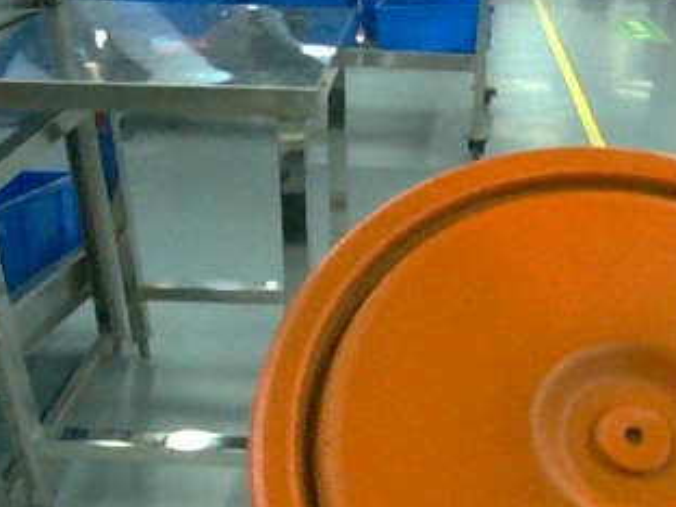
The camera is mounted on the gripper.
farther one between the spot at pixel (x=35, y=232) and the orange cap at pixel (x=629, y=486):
The spot at pixel (x=35, y=232).
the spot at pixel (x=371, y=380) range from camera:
65 millimetres.
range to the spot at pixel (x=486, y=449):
64 millimetres.
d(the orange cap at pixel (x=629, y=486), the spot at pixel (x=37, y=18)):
1650 millimetres.
